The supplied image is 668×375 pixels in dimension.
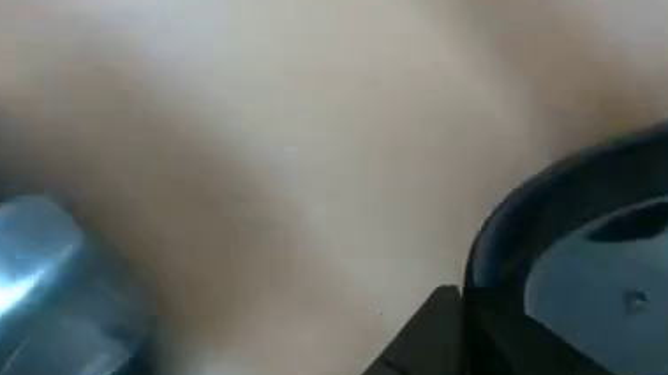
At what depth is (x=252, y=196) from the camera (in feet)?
0.398

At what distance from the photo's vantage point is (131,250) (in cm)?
13.1

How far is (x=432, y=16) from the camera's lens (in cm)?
10.4

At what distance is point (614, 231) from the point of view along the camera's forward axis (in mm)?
97

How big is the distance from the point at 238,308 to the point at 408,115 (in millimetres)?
58

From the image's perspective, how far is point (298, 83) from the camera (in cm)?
11.2

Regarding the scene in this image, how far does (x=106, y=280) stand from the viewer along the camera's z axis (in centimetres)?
12.4

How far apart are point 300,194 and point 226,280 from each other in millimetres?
27

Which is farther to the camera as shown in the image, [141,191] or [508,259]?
[141,191]

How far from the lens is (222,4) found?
11.0 cm

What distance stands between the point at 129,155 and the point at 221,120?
0.069 feet

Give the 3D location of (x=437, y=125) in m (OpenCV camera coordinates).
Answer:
(0.020, -0.012, 0.110)

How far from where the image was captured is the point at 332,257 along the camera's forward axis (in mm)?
123

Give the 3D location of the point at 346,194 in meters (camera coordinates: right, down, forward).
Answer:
(0.003, 0.002, 0.118)

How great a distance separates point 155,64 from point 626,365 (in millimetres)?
106

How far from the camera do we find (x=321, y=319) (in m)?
0.129

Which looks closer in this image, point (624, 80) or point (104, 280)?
point (624, 80)

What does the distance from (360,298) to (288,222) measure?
0.075ft

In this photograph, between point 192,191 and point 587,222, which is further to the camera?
point 192,191

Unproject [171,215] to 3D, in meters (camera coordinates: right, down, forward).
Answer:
(-0.033, 0.006, 0.126)
